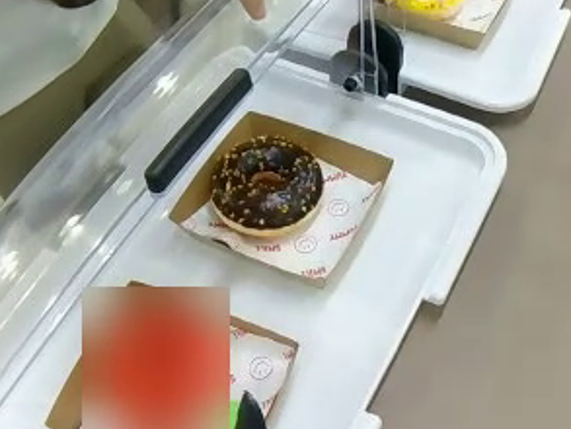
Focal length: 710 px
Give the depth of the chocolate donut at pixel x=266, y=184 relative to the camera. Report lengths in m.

0.577

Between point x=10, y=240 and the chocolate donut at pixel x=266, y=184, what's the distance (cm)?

23.6

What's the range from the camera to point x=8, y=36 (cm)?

64.3

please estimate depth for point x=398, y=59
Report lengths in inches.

24.8

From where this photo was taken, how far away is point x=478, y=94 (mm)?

622

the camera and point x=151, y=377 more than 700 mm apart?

no

